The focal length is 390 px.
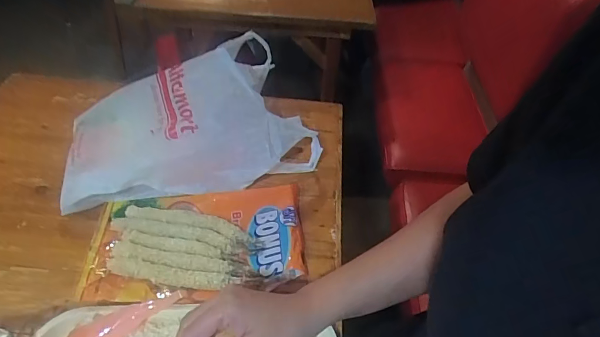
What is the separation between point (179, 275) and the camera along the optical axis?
0.439 meters

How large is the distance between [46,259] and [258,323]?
0.987 feet

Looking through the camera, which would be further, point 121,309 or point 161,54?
point 161,54

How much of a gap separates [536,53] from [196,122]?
1.042 m

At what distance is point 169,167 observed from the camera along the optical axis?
1.659 feet

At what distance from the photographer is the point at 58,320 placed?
1.297ft

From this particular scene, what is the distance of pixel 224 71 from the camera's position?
524mm

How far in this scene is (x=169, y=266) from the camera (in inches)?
17.60

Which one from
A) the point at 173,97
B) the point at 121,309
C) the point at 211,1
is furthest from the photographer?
the point at 211,1

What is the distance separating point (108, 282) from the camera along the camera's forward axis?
428 millimetres

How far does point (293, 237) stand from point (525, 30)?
979 mm

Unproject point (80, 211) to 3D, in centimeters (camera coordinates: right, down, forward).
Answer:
(-28.4, 5.5, 50.7)

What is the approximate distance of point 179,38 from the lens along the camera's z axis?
110.4 cm

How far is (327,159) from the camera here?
62.2 centimetres

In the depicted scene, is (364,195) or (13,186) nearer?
(13,186)

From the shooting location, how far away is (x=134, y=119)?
1.789ft

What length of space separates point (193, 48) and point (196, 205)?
2.442 feet

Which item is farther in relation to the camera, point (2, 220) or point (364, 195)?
point (364, 195)

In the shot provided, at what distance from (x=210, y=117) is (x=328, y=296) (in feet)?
0.908

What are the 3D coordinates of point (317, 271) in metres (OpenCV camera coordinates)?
(0.021, 0.127, 0.482)

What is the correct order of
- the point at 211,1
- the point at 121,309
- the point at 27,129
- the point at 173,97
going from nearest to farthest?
the point at 121,309 → the point at 173,97 → the point at 27,129 → the point at 211,1

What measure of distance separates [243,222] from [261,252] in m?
0.058

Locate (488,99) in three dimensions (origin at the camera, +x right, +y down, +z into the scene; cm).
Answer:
(57.0, -20.8, 118.5)
